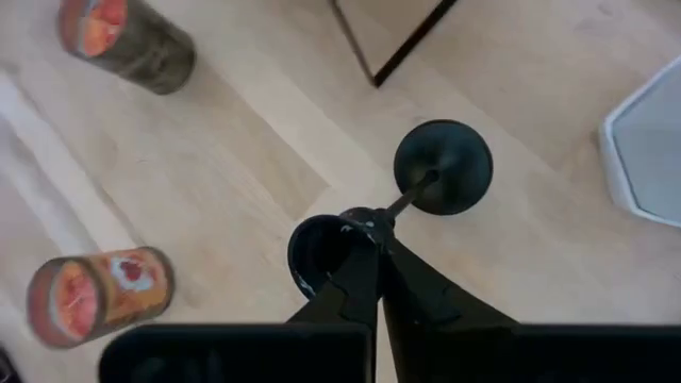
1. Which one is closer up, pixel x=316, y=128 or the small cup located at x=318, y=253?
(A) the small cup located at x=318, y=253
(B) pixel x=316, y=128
A
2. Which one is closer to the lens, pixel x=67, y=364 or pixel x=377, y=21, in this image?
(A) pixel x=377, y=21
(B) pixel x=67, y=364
A
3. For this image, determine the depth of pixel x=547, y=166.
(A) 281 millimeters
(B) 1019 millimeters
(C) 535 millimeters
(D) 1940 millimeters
A
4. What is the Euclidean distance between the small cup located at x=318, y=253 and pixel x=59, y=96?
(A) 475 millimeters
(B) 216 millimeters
A
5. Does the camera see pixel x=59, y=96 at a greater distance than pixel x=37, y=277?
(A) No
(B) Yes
B
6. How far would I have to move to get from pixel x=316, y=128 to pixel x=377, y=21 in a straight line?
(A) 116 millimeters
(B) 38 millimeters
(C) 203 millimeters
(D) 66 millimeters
A
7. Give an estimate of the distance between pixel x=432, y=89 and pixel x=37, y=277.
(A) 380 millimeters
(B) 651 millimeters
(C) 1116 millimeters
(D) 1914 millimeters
A
